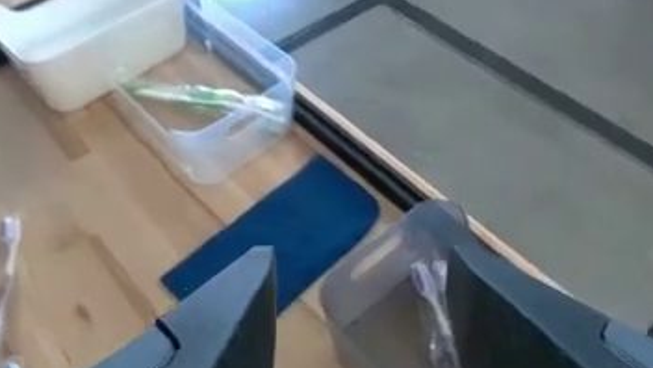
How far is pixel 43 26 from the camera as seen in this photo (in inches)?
27.57

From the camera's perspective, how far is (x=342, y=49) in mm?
2017

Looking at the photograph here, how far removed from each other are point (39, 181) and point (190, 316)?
0.59m

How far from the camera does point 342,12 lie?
2.15m

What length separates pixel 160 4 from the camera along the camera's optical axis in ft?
2.15

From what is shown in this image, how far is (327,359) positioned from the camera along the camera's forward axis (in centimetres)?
48.0

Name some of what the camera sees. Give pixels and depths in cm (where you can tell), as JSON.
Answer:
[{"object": "white box", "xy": [89, 21]}, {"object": "grey bin", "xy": [375, 316], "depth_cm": 49.9}]

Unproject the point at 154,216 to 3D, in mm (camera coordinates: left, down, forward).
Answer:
(162, 30, 569)

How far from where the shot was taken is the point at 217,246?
0.55 metres

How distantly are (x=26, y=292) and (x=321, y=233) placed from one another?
26.3cm

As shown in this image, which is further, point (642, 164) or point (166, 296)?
point (642, 164)

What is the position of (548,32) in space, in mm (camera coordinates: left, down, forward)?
(-754, -515, 2054)

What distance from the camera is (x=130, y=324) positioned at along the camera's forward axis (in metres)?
0.50

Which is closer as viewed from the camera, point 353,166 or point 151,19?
point 353,166

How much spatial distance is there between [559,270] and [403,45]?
0.92m

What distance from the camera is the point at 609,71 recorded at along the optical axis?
1930mm

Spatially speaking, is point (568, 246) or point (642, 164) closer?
point (568, 246)

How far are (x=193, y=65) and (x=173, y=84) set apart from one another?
0.04 metres
